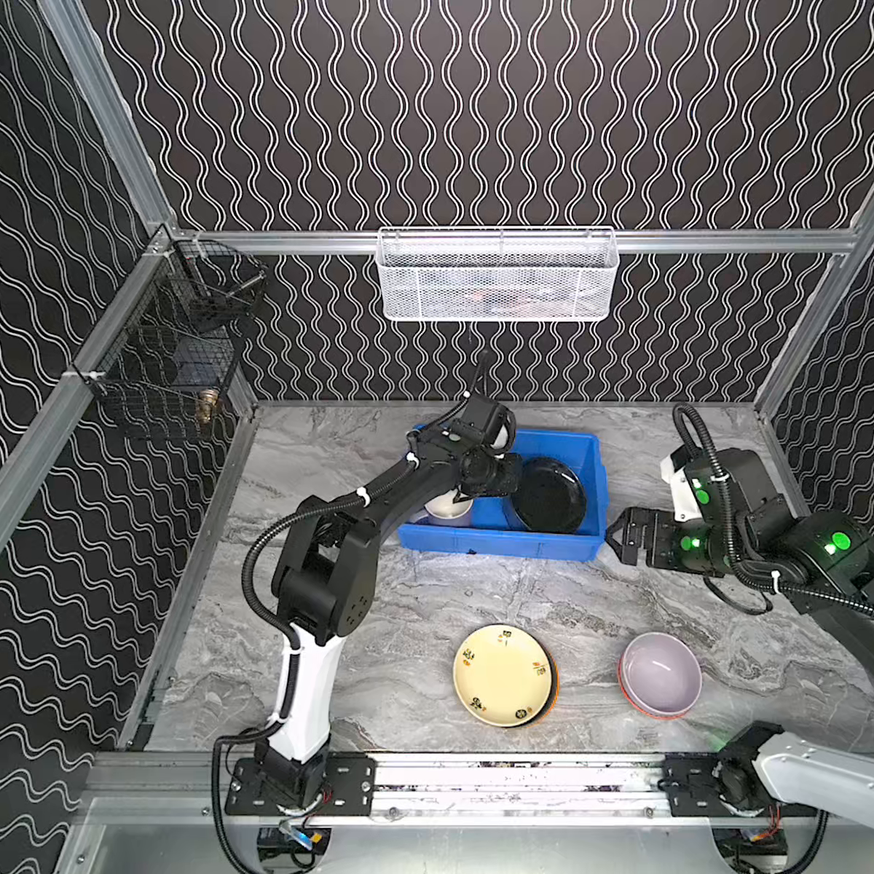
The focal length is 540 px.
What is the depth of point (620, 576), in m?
0.964
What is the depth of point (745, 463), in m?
0.499
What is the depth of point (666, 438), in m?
1.170
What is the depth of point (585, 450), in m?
1.053
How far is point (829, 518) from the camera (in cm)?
46.7
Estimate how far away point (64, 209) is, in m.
0.721
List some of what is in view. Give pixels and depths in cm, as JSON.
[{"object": "aluminium base rail", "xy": [363, 789], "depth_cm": 75.1}, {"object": "white wire mesh basket", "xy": [563, 282], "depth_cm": 96.3}, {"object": "black wire basket", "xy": [167, 370], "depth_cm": 95.2}, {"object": "lavender bowl", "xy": [660, 674], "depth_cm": 83.1}]
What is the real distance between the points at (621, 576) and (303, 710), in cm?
57.8
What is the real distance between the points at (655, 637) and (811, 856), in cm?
31.7
